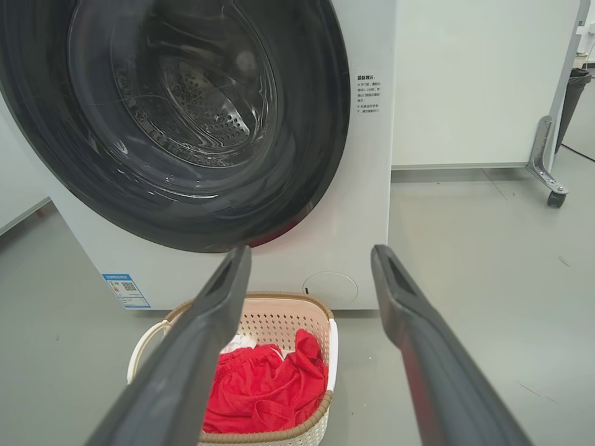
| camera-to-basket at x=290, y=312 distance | 53.9 cm |
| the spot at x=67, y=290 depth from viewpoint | 91.7 cm |
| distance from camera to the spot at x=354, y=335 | 61.4 cm |
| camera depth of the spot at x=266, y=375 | 47.5 cm |
